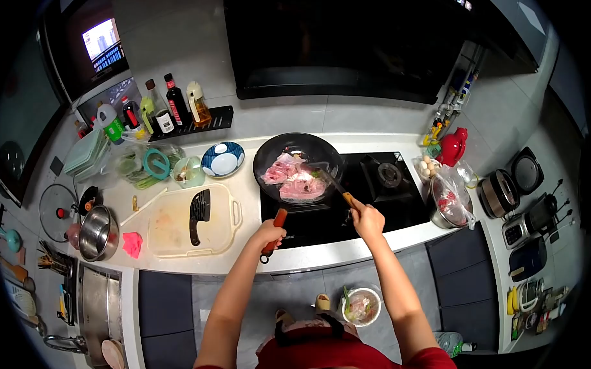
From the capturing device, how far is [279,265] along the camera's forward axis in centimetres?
67.7

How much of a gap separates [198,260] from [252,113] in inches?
26.00

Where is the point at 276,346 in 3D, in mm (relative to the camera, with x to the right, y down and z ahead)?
(-47, 427, 392)

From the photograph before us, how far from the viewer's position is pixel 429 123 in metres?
0.916

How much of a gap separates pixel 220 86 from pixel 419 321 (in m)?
0.933

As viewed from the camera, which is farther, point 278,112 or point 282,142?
point 278,112

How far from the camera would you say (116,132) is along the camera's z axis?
0.721 meters

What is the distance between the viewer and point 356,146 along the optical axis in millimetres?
951

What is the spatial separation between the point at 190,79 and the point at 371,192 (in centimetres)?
87.4

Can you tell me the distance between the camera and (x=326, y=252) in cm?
70.2

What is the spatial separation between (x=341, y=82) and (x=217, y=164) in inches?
27.09

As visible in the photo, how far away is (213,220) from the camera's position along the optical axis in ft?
2.379

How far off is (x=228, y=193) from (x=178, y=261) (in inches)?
13.87

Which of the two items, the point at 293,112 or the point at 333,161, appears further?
the point at 293,112

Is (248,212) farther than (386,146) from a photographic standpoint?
No

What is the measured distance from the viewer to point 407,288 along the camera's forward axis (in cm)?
34.0

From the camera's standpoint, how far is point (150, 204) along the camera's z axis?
2.431 feet

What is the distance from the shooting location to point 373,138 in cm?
99.2

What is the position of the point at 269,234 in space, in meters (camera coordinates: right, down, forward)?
(-0.064, 0.127, 0.488)

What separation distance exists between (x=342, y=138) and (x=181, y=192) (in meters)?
0.808

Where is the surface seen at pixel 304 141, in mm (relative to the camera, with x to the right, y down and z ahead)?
(34, -156, 709)
